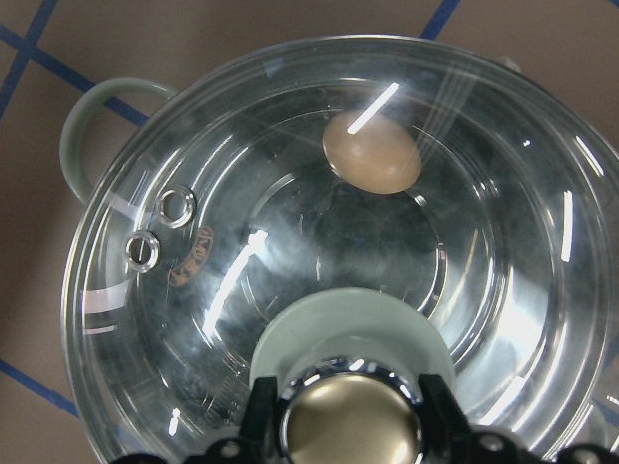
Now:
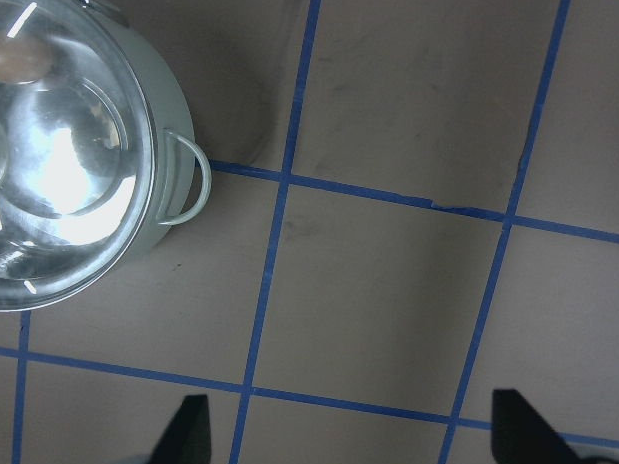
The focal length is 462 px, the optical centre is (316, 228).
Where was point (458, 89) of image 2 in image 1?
out of view
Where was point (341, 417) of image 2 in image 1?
out of view
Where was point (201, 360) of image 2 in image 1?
out of view
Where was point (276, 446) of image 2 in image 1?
out of view
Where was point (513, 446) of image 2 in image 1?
on the gripper
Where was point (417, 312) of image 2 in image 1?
out of view
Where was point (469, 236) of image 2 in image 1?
out of view
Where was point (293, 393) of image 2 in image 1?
out of view
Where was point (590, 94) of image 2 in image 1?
out of view
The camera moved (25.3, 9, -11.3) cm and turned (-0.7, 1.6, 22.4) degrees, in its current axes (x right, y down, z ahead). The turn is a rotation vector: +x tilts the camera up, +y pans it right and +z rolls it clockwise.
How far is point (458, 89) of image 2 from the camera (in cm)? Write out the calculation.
Same point in image 1: out of view, so can't triangulate
Depth ≈ 45.6 cm
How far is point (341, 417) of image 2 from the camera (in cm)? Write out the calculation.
Same point in image 1: out of view, so can't triangulate
Depth ≈ 52.0 cm
